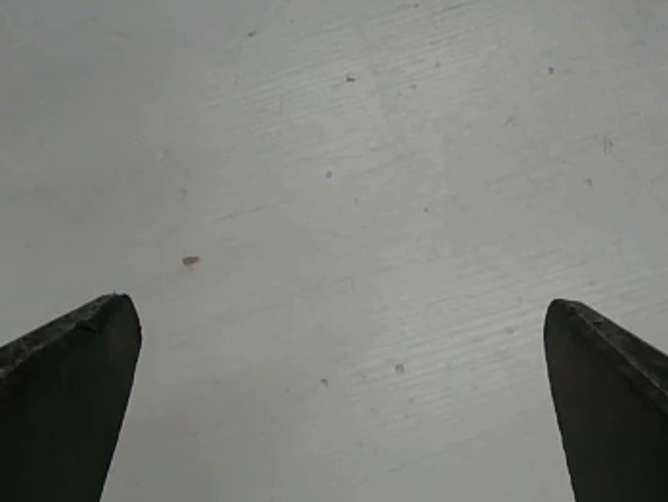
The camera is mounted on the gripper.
Query: the camera and the point at (136, 493) more than 7 inches apart? Write 1 for yes and 0 for no.
Result: 1
Query: Can you tell if the point at (230, 416) is more than 7.4 inches away from the camera? Write 1 for yes and 0 for no.
Result: 1
Query: What's the distance from my viewpoint to the point at (521, 29)?
Result: 13.5 inches
Query: Looking at this photo, what's the depth of the point at (117, 332)?
Result: 5.7 inches
Query: How far do you reckon the point at (230, 416) is from the point at (362, 315)?
Result: 2.9 inches
Query: If I'm looking through this camera, how far away is the point at (226, 359)?
Result: 13.1 inches
Query: Quick one: depth of the point at (362, 315)?
Result: 13.4 inches
